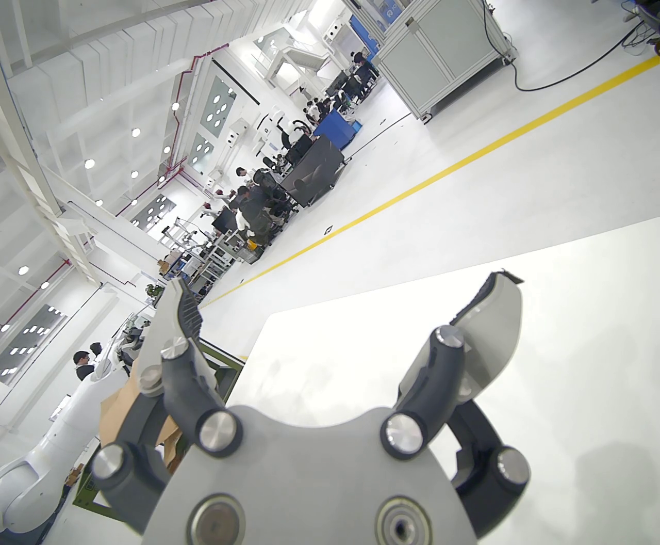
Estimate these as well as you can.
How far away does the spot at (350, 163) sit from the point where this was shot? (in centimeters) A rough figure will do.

366 cm

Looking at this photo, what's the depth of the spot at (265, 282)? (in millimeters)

3491 mm

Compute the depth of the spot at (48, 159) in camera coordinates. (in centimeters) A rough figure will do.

396 cm

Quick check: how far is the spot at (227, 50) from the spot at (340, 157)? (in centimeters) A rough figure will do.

565 cm

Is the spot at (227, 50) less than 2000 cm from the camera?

yes

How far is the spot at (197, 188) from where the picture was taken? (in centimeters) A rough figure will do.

734 cm

